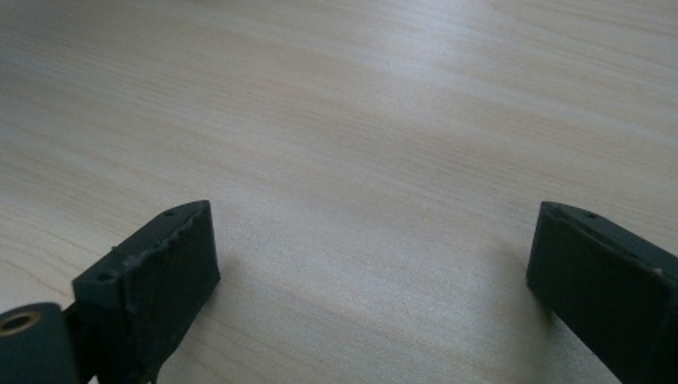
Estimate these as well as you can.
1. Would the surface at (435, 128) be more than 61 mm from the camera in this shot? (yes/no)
Yes
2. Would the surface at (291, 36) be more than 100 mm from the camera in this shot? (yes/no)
Yes
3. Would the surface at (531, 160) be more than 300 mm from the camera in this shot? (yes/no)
No
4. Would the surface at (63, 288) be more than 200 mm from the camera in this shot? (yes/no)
No
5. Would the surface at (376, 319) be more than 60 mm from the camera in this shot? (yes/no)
Yes
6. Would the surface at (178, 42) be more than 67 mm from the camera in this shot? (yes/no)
Yes
